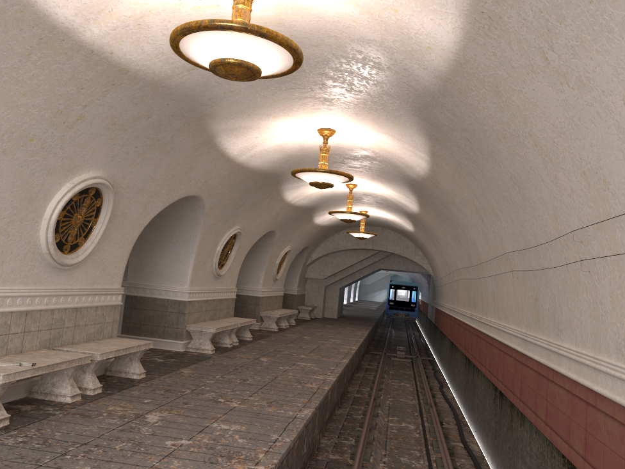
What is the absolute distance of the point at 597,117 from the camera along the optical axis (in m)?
3.35

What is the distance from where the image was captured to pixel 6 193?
562cm

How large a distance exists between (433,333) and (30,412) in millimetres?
21189

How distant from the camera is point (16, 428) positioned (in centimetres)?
522

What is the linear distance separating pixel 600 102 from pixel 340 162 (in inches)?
327

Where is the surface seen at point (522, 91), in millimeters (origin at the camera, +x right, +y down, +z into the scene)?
(1531, -1045, 4135)

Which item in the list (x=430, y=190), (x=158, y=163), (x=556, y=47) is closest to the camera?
(x=556, y=47)

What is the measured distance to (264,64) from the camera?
4206 mm

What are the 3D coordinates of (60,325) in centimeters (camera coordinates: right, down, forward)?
(-309, 112, 699)

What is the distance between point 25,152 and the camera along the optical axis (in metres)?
5.55

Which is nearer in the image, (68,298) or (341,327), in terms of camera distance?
(68,298)

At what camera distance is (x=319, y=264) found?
79.9ft

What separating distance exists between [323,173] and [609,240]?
17.2 feet

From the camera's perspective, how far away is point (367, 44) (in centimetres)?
544

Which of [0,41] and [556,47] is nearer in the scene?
[556,47]

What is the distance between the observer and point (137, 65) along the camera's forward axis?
571 cm

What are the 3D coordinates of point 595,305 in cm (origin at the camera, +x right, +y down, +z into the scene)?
(215, 54, 432)

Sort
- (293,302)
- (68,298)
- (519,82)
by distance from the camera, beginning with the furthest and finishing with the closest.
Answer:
(293,302) > (68,298) > (519,82)

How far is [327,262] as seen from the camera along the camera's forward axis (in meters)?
24.3

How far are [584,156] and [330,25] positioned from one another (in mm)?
2652

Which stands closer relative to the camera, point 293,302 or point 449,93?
point 449,93

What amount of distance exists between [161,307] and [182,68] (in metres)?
6.18

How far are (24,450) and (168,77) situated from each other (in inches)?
152
